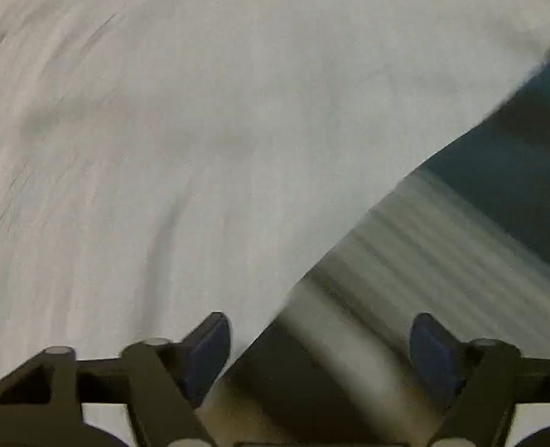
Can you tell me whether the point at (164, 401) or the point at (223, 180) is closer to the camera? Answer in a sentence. Looking at the point at (164, 401) and the point at (223, 180), the camera sits closer to the point at (164, 401).
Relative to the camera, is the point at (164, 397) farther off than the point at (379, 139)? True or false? False
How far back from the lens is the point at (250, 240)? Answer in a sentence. The estimated depth of the point at (250, 240) from the camera is 23.6 centimeters.
